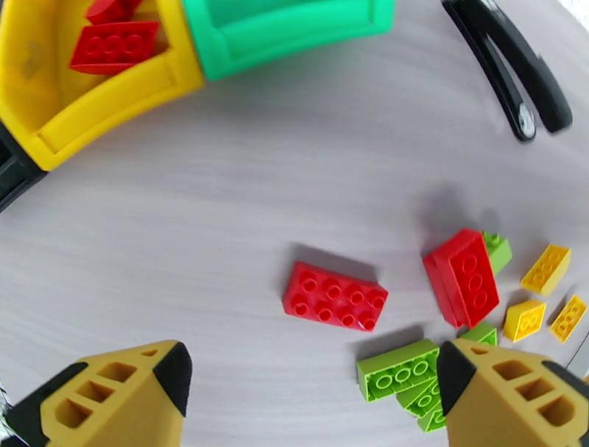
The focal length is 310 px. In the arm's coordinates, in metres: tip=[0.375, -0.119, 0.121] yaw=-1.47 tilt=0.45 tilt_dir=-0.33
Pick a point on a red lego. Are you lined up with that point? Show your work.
Red lego: at (319, 295)
Where the gripper would land: (269, 282)
Error right in the picture ≈ 0.029 m
Error up in the picture ≈ -0.005 m
Picture right, in the arm's axes = (cos(yaw), sin(yaw)) = (cos(-1.47), sin(-1.47)) = (0.101, -0.995)
Picture up, in the arm's axes = (-sin(yaw), cos(yaw)) = (0.995, 0.101)
Move = error right × picture right + error up × picture up = 0.029 × (0.101, -0.995) + (-0.005) × (0.995, 0.101) = (-0.002, -0.029) m
New position = tip + move = (0.375, -0.119) + (-0.002, -0.029) = (0.373, -0.148) m
Length of the move = √((-0.002)² + (-0.029)²) = 0.029 m
Lined up (within 0.02 m)? 0.029 ≥ 0.02, so no
